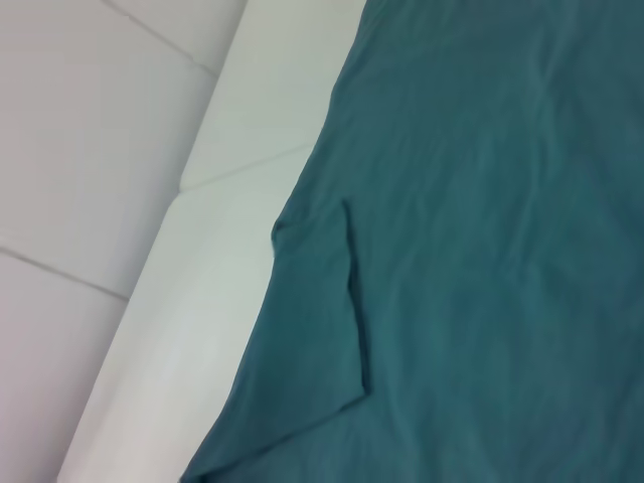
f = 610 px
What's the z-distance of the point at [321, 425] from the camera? 16.6 inches.
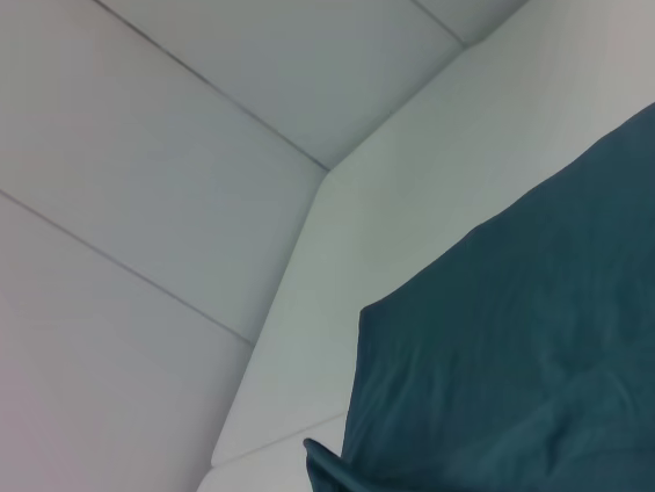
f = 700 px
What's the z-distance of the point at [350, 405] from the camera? 27.7 inches.
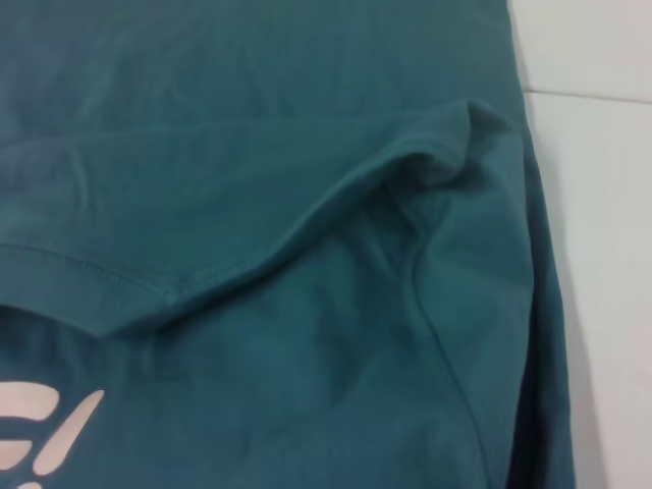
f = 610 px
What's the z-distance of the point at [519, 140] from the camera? 10.1 inches.
